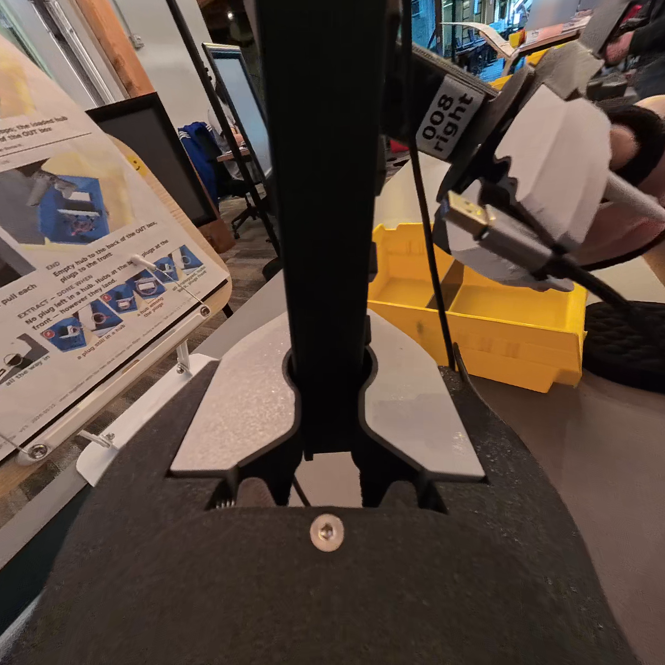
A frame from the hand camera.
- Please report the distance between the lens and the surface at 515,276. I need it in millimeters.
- 98 millimeters
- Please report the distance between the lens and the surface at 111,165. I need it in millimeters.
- 311 millimeters
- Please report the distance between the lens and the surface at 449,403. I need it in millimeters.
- 80 millimeters
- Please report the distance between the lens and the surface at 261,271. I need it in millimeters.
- 2434 millimeters
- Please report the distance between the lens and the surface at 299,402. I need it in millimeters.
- 80 millimeters
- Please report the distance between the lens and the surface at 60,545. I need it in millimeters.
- 320 millimeters
